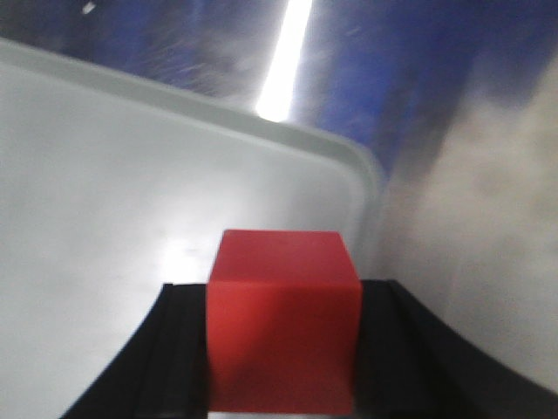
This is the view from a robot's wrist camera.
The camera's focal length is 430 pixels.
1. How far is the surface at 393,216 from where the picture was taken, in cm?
24.6
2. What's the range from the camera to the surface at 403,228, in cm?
24.6
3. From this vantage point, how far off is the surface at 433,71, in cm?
26.1
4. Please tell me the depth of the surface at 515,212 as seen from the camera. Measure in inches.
9.8
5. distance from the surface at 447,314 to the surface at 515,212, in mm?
71
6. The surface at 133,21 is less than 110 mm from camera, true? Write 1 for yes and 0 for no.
0
